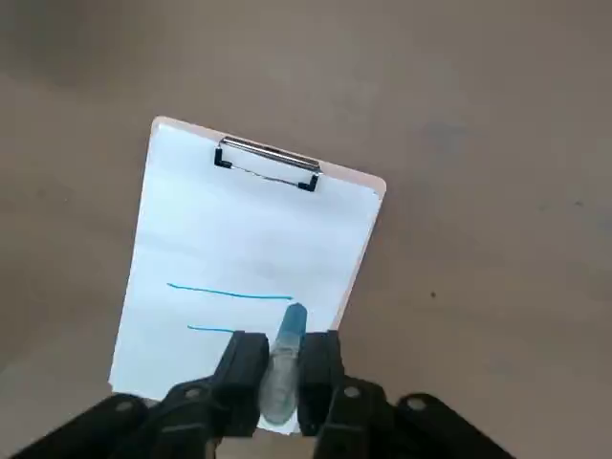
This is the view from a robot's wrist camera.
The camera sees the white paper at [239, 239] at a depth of 36.0 centimeters.
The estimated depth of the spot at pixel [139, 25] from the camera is 31.2 centimeters.
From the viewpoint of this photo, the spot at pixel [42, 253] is 37.2 centimeters away.
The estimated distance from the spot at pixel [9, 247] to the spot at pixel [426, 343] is 44.2 centimeters.
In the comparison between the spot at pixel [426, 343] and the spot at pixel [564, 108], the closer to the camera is the spot at pixel [564, 108].
